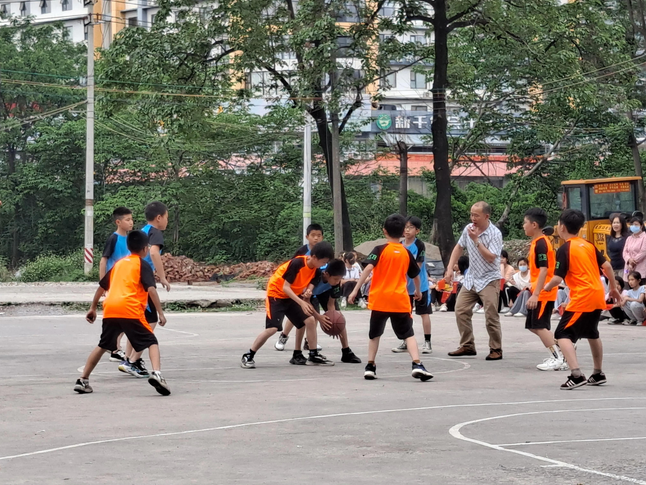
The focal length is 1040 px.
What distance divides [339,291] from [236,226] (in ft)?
106

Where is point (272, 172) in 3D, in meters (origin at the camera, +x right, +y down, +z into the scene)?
(-2.28, -3.20, 47.52)

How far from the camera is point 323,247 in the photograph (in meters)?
11.6

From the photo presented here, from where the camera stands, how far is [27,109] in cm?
5059

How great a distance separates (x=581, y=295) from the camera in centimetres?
1084

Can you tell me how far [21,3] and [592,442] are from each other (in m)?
78.0

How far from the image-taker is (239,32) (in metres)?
31.1

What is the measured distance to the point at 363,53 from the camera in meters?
29.8

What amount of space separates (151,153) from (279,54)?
13.3m

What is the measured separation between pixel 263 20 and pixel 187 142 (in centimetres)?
974

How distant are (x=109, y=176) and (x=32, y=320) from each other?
94.7 ft

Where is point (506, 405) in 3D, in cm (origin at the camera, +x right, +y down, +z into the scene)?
(165, 146, 939)

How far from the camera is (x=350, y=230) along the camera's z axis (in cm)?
3386

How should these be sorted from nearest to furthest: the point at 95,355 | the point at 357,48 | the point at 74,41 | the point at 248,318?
the point at 95,355 → the point at 248,318 → the point at 357,48 → the point at 74,41

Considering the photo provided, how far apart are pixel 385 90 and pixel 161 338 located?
55.3 ft

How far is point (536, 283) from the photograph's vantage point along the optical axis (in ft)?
38.4

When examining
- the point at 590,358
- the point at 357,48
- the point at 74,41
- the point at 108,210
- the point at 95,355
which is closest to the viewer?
the point at 95,355

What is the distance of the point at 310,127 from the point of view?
33068mm

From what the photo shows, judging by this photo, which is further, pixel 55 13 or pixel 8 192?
pixel 55 13

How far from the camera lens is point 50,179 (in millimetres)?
47852

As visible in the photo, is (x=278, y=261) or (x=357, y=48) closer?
(x=357, y=48)

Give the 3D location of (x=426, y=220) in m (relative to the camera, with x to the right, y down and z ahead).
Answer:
(4.79, -1.03, 48.42)

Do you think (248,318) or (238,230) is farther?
(238,230)
